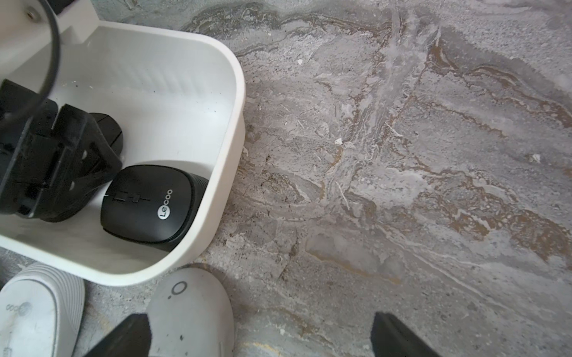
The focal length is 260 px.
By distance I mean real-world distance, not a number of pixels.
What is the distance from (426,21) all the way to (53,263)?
0.347 metres

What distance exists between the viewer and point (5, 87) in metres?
0.132

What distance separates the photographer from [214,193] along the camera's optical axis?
5.96 inches

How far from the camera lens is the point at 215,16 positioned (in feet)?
0.918

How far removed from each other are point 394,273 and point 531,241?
95 mm

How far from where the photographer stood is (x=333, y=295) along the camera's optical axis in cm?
19.0

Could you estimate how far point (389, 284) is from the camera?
0.191m

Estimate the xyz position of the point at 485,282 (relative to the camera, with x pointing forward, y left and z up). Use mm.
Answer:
(189, -134, -66)

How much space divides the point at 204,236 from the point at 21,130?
0.118 m

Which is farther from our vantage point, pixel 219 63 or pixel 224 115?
pixel 224 115

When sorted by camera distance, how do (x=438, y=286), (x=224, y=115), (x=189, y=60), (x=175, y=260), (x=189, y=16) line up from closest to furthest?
(x=175, y=260)
(x=438, y=286)
(x=189, y=60)
(x=224, y=115)
(x=189, y=16)

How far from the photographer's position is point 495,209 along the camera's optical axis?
20.4 centimetres

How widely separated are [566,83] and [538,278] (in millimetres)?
152

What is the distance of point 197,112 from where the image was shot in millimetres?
243

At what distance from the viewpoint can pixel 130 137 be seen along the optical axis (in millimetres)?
237

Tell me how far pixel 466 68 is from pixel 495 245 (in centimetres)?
14.2

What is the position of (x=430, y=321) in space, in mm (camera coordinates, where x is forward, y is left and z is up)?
(183, -95, -89)

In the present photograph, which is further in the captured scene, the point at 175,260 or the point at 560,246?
the point at 560,246

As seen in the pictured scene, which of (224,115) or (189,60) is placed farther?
(224,115)

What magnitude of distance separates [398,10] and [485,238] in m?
0.208

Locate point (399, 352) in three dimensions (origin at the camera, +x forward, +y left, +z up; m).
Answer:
(0.081, -0.033, -0.049)

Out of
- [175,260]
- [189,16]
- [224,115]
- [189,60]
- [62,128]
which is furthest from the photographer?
[189,16]

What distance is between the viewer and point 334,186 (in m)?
0.215
